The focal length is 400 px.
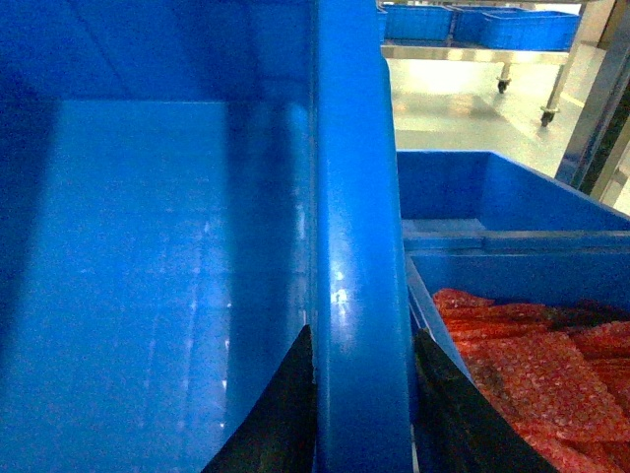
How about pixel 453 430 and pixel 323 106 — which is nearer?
pixel 453 430

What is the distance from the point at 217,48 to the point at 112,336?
0.586ft

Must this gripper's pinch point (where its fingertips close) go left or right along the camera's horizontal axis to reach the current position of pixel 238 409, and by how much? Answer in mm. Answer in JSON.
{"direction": "left", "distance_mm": 51}

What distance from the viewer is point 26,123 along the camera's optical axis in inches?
10.56

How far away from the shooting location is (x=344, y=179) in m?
0.084

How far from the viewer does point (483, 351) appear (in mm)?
404

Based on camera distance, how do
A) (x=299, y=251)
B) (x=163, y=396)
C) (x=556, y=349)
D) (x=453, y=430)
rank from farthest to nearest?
(x=556, y=349), (x=299, y=251), (x=163, y=396), (x=453, y=430)

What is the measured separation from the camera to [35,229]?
245 mm

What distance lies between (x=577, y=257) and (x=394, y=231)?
494 millimetres

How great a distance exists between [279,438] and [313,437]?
0.014 meters

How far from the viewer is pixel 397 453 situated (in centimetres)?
7.1

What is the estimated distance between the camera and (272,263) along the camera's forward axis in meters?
0.238

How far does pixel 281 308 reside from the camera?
0.741 ft

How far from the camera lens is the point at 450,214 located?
0.950 m

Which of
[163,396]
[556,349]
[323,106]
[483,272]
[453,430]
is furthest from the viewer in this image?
[483,272]

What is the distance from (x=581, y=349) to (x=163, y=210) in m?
0.421

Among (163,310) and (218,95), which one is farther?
(218,95)

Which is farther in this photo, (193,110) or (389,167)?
(193,110)

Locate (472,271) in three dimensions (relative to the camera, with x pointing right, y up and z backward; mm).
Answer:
(182, -33, -471)

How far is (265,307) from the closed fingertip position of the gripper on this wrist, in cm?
13.2

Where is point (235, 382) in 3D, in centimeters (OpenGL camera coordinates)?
(-4.5, -7.3, -20.8)

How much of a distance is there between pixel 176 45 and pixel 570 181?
0.781 m

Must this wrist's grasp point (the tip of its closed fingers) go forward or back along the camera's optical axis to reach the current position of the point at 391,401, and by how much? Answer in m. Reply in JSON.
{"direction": "back", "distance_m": 0.028}

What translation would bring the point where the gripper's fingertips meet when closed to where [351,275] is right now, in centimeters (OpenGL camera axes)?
(-0.3, 1.7, 2.2)

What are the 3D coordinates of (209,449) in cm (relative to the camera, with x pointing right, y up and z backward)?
(-5.5, -10.1, -19.3)

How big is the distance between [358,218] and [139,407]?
181mm

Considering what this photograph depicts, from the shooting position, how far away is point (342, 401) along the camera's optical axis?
72mm
